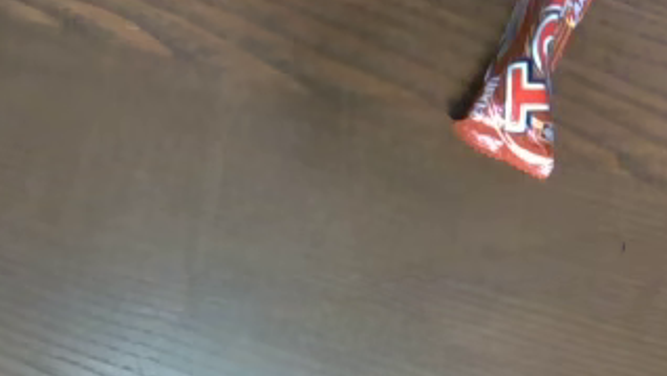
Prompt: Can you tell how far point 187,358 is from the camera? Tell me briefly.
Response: In camera coordinates, point 187,358 has a depth of 349 mm.

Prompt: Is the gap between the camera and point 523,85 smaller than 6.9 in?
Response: no

